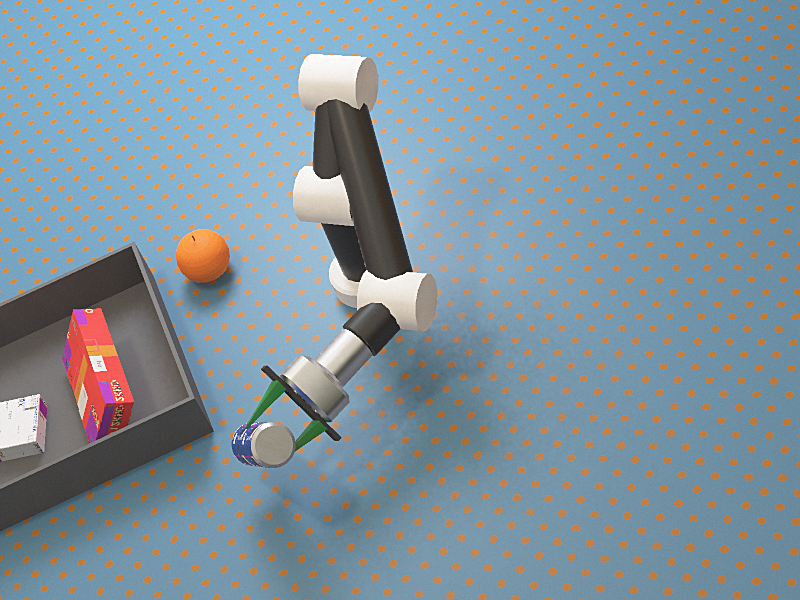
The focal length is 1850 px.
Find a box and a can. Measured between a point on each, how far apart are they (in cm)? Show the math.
Box: pixel (96, 375), depth ≈ 234.2 cm
Can: pixel (264, 444), depth ≈ 214.1 cm
Gap across the image ≈ 23.9 cm
Depth gap = 234.2 - 214.1 = 20.1 cm
Straight-line distance = √(gap across the image² + depth gap²) = √(23.9² + 20.1²) = 31.2 cm
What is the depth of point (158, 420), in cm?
231.4
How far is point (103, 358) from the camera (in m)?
2.369
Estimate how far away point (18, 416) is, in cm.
242.3
